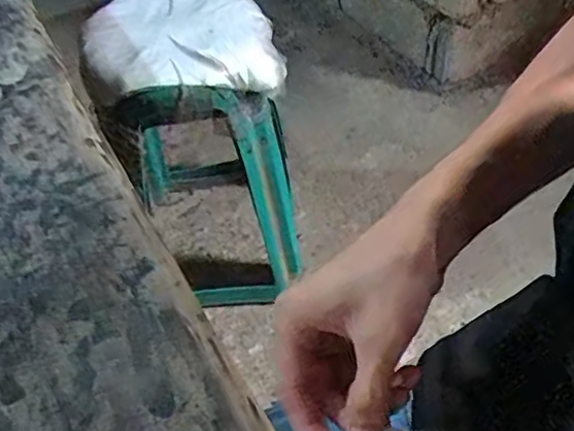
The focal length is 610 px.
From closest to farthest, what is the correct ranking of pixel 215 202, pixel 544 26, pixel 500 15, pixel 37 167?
pixel 37 167
pixel 215 202
pixel 500 15
pixel 544 26

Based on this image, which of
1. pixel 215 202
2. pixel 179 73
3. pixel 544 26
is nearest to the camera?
pixel 179 73

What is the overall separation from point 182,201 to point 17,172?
97.3cm

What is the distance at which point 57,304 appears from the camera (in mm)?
422

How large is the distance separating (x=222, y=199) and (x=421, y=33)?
0.747m

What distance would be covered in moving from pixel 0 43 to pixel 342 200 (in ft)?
3.283

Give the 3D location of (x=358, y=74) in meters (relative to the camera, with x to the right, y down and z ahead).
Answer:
(0.218, -0.430, 1.867)

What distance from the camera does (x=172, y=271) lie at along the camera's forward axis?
17.49 inches

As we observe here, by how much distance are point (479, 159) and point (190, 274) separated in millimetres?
1064

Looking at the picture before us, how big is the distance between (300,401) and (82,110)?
37.4 centimetres

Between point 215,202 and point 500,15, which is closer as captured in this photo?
point 215,202

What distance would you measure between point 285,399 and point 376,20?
1.726m

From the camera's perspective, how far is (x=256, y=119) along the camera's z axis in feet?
3.407

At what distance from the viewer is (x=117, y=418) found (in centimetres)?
36.8

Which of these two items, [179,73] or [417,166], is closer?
[179,73]

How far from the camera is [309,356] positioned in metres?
0.318

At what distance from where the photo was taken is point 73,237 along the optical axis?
0.453m

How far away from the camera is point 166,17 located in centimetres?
101.1

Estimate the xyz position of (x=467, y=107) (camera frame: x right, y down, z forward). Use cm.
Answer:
(53.3, -31.9, 179.2)

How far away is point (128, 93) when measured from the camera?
93.6 centimetres

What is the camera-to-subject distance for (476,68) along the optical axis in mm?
1753

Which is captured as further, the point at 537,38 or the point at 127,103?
the point at 537,38

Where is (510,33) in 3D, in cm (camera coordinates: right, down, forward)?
(64.8, -52.7, 175.0)
